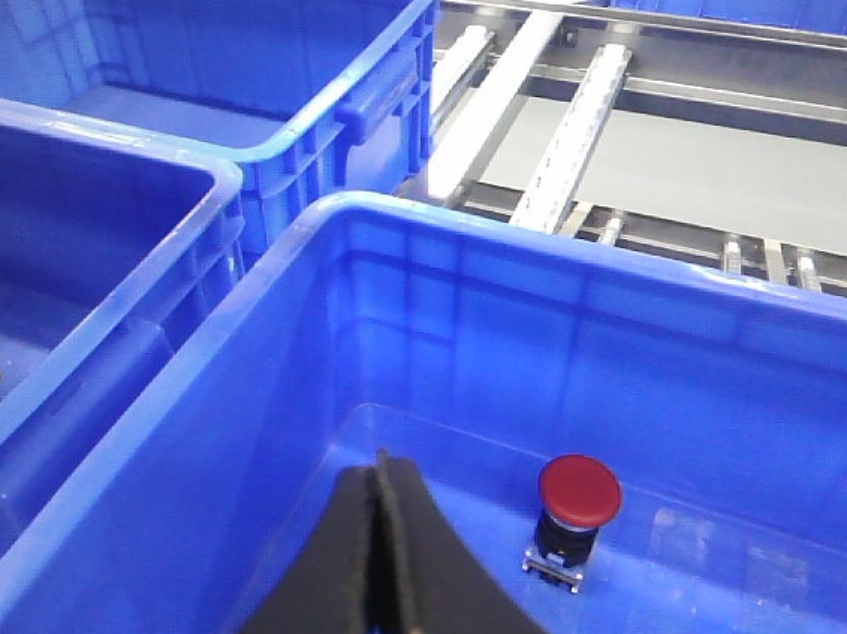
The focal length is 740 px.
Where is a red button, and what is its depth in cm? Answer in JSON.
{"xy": [579, 488], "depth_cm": 35.5}
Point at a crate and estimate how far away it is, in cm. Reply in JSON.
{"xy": [300, 77], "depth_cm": 74.1}
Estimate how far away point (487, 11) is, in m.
0.978
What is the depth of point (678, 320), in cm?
34.7
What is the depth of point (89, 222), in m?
0.490
